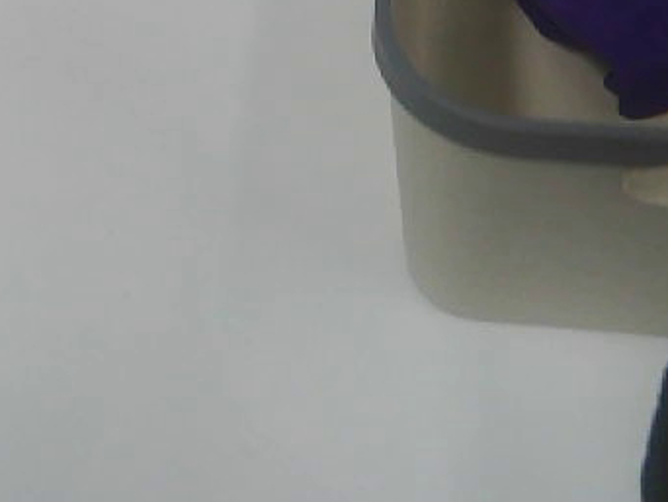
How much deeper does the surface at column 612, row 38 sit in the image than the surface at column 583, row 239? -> approximately 0.170 meters
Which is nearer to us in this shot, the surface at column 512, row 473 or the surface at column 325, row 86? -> the surface at column 512, row 473
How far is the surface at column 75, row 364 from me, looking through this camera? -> approximately 0.484 meters
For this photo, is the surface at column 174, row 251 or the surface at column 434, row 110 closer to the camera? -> the surface at column 434, row 110
